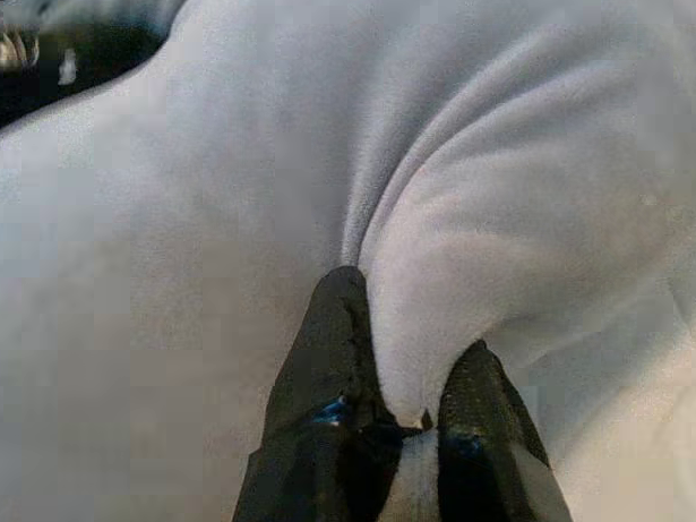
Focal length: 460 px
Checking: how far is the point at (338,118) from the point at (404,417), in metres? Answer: 0.065 metres
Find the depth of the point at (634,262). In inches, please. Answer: 3.4 inches
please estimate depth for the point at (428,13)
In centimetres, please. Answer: 9.1 centimetres
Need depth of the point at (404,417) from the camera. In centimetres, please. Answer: 6.4 centimetres
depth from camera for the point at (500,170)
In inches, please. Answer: 3.2 inches
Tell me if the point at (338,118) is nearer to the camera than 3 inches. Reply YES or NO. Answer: NO
